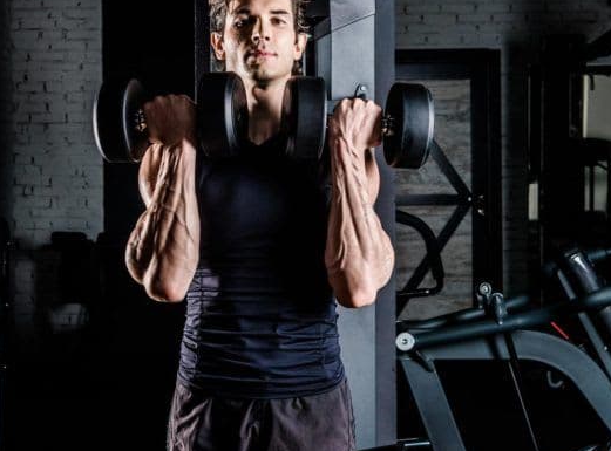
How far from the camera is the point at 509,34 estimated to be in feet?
18.0

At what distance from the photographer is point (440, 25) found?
546 centimetres

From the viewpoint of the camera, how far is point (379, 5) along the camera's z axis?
213cm

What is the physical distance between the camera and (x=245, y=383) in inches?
56.6

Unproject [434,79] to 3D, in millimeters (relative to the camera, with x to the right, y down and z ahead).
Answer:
(935, -1065, 5550)

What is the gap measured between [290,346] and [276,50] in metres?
0.60

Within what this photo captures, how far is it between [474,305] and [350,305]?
4.12 metres

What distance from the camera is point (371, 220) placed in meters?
1.50

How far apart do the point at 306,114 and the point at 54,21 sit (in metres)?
4.31

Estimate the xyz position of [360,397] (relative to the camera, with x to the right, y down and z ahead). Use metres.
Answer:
(0.15, 0.49, 2.17)

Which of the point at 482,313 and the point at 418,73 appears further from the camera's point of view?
the point at 418,73

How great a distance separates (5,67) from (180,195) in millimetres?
4075

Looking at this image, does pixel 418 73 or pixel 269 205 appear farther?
pixel 418 73

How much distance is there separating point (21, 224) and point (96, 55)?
1.30 meters

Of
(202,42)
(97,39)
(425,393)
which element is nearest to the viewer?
(202,42)

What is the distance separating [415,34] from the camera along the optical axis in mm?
5457

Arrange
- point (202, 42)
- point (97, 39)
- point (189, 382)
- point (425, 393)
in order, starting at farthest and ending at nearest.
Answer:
point (97, 39) → point (425, 393) → point (202, 42) → point (189, 382)

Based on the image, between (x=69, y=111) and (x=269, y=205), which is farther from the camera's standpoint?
(x=69, y=111)

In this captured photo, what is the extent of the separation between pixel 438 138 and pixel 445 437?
3.31 meters

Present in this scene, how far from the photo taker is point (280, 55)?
1.56 metres

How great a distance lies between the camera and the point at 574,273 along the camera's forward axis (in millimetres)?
2590

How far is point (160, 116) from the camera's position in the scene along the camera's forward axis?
4.84ft

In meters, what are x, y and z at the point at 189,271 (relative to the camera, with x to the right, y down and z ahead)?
(-0.23, 0.09, 1.47)
